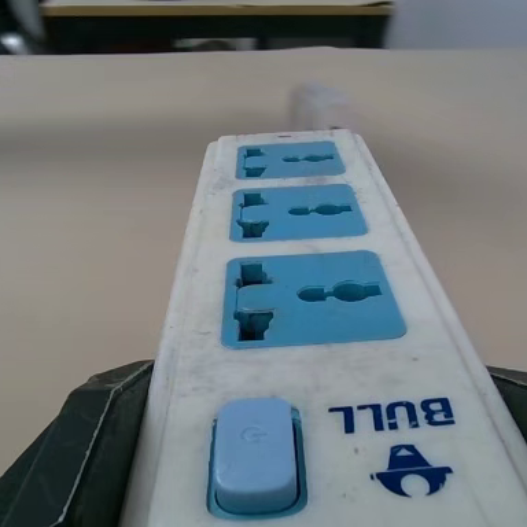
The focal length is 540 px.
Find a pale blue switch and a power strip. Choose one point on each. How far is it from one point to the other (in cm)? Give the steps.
Pale blue switch: at (254, 445), depth ≈ 6.9 cm
Power strip: at (332, 463), depth ≈ 7.0 cm
Offset across the image ≈ 1.0 cm
Depth offset = 7.0 - 6.9 = 0.1 cm
Distance = √(offset across the image² + depth offset²) = √(1.0² + 0.1²) = 1.0 cm
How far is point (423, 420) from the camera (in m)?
0.07
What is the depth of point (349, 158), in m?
0.16
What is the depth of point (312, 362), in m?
0.09
